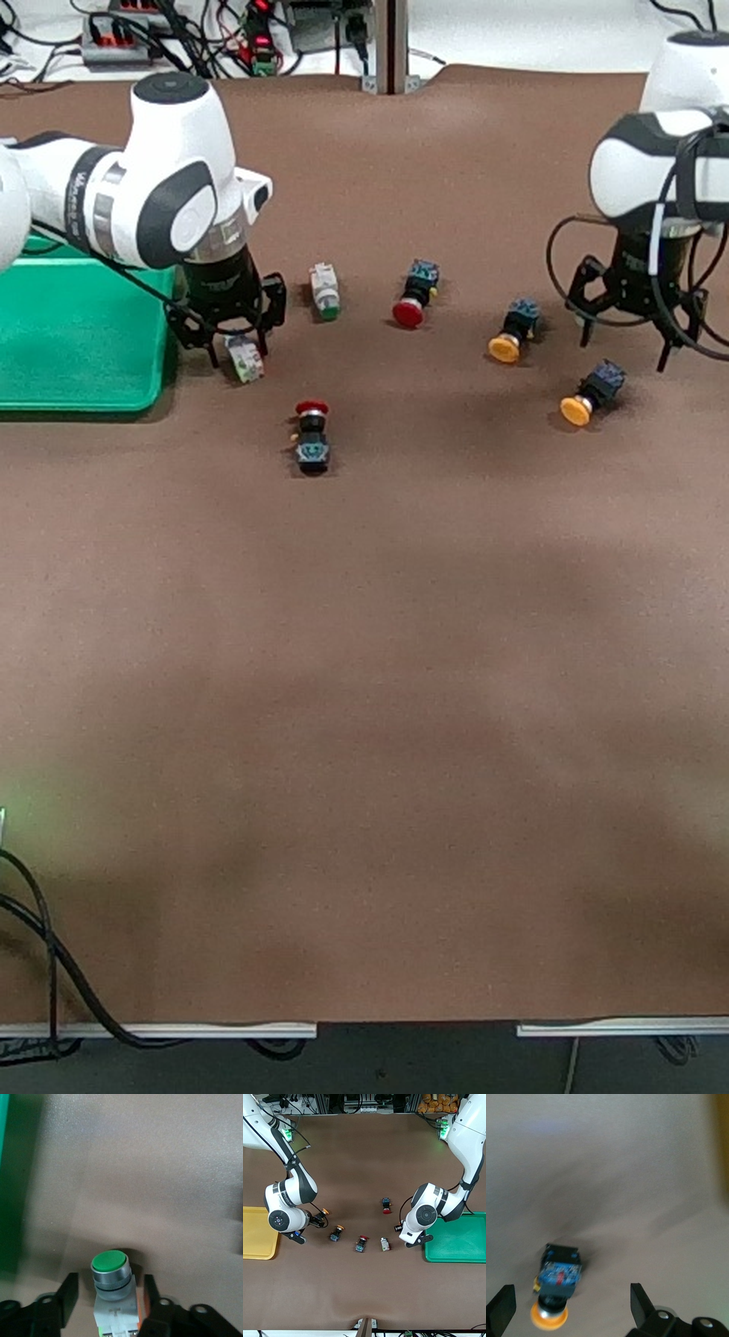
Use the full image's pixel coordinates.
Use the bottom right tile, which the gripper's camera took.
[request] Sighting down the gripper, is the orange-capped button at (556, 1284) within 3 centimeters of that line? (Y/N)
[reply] Y
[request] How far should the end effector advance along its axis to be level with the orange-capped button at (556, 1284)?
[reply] Approximately 1.5 centimeters.
